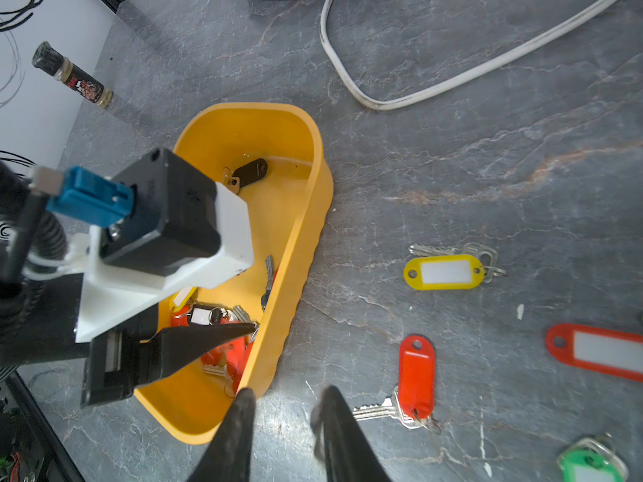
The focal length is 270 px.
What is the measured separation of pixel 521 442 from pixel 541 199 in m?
0.137

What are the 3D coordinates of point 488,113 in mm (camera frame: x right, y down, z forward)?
(121, -88, 217)

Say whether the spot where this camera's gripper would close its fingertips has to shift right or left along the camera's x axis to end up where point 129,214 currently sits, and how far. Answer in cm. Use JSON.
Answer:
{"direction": "left", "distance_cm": 5.4}

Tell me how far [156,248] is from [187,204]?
1.7cm

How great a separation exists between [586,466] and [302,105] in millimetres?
314

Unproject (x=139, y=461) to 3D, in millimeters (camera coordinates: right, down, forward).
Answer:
(-193, 217, 264)

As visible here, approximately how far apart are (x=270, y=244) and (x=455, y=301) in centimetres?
15.7

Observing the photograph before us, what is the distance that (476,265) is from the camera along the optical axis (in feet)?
0.639

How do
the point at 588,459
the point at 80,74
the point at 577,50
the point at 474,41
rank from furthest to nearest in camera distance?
the point at 80,74
the point at 474,41
the point at 577,50
the point at 588,459

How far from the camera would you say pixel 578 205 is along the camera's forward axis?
186 millimetres

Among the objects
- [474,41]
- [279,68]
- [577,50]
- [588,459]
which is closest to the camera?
[588,459]

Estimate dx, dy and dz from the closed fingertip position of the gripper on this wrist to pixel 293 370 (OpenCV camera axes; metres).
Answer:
(-0.013, 0.051, 0.131)

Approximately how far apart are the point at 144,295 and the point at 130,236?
0.035 meters

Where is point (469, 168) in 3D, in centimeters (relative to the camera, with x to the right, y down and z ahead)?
(10.6, -5.0, 21.3)

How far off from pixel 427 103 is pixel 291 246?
0.160 m

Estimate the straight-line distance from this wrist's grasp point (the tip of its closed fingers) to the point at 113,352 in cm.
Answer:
10.3

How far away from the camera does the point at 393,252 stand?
8.60 inches

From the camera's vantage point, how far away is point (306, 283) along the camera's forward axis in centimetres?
23.9

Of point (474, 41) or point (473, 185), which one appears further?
point (474, 41)

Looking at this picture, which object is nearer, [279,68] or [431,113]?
[431,113]

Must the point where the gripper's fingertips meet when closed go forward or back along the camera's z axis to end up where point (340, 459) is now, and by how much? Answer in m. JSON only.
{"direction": "back", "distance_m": 0.028}

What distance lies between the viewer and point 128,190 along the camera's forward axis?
0.085 metres

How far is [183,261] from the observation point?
9.7 centimetres

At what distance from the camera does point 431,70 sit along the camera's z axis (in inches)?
9.47

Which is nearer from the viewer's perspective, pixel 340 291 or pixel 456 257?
pixel 456 257

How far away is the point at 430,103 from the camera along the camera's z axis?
23.4cm

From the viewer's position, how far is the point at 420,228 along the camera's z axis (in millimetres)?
216
